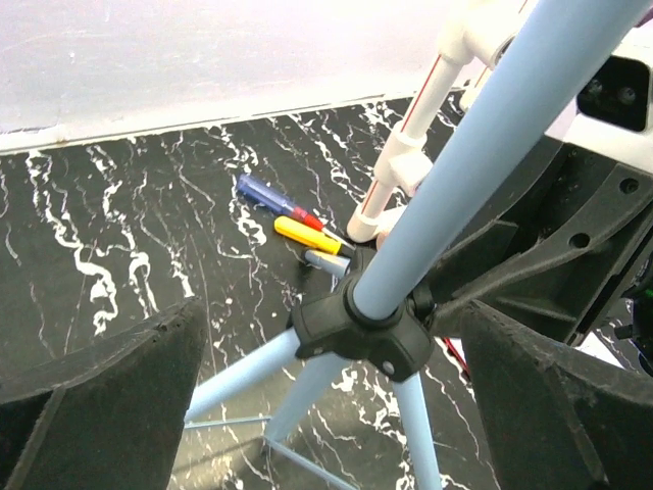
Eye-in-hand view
Compare the depth of pixel (481, 67) and pixel (525, 125). Which is farther?
Options: pixel (481, 67) | pixel (525, 125)
pixel (481, 67)
Pixel (323, 329) is further than pixel (60, 423) by how much?
Options: 11 cm | 5 cm
11 cm
Check: pixel (427, 329) nearer than 30 cm to camera?
Options: Yes | No
Yes
What depth would a depth sensor at the camera report for pixel (247, 192)?
Options: 54 cm | 12 cm | 25 cm
54 cm
how far is pixel (427, 329) from pixel (481, 67) in real life
Options: 16 cm | 43 cm | 26 cm | 72 cm
72 cm
